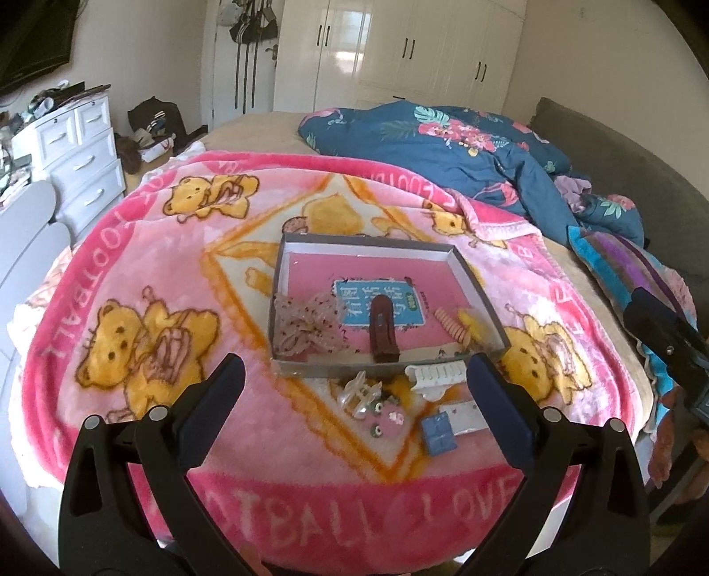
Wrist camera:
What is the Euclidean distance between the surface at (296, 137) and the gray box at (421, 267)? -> 33.2 inches
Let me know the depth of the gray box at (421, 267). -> 18.4 inches
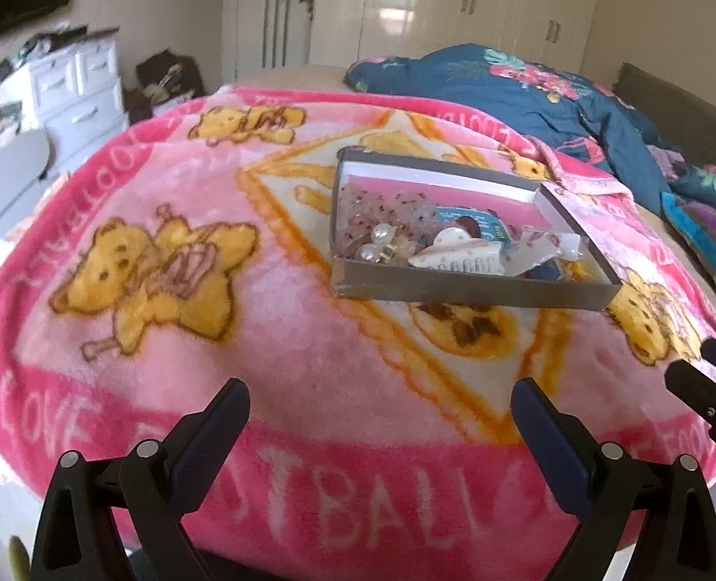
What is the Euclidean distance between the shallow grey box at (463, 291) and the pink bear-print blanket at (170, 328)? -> 8.9 inches
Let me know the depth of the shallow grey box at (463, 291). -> 9.9 inches
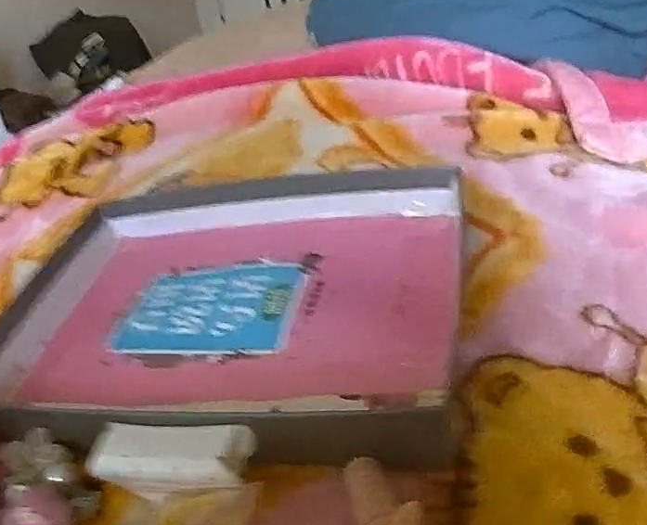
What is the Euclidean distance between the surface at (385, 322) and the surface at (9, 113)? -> 69.2 inches
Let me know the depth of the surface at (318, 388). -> 11.4 inches
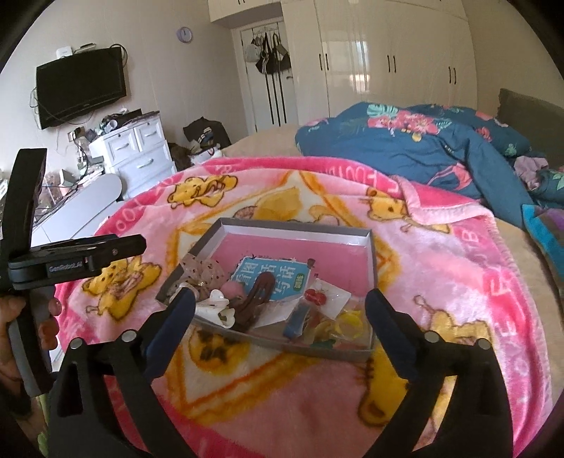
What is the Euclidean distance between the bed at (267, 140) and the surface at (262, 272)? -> 41.1 inches
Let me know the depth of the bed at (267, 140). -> 47.4 inches
